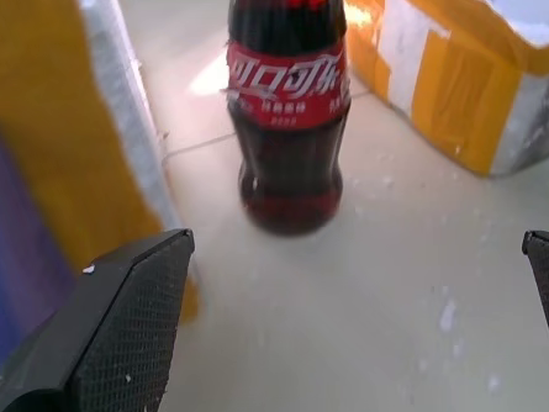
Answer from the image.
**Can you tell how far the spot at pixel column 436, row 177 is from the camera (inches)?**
11.9 in

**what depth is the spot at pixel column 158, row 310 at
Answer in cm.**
8.5 cm

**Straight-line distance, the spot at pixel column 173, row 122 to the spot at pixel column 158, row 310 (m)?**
0.288 m

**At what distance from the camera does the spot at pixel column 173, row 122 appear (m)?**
0.357 m

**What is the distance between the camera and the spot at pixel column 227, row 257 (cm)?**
27.0 cm

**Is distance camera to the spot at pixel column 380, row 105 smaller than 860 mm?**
Yes

